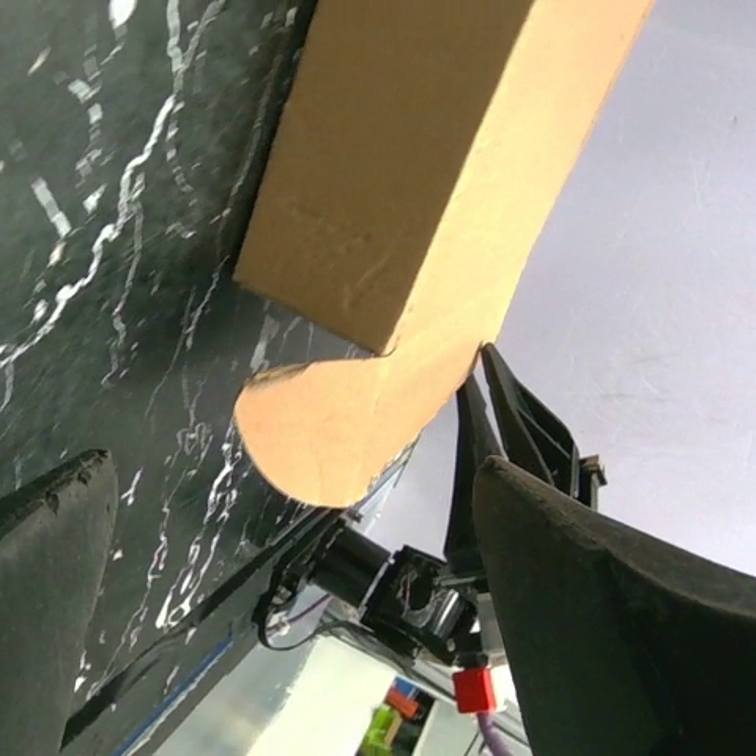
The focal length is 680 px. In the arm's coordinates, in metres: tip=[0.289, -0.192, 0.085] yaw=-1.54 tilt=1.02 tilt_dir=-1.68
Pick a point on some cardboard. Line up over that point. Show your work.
Cardboard: at (446, 90)
Spot straight below the gripper: (53, 328)
Gap right in the image ~ 0.111 m
Gap up in the image ~ 0.021 m
Image right, in the arm's axes = (cos(yaw), sin(yaw)) = (cos(-1.54), sin(-1.54)) = (0.031, -1.000)
Image up, in the arm's axes = (-sin(yaw), cos(yaw)) = (1.000, 0.031)
Move = gap right * image right + gap up * image up = 0.111 * (0.031, -1.000) + 0.021 * (1.000, 0.031) = (0.024, -0.110) m
Target = tip + move = (0.289, -0.192) + (0.024, -0.110) = (0.313, -0.302) m
Length of the move = sqrt(0.024**2 + (-0.110)**2) = 0.113 m
Lined up before the move (within 0.02 m)? 0.113 >= 0.02, so no
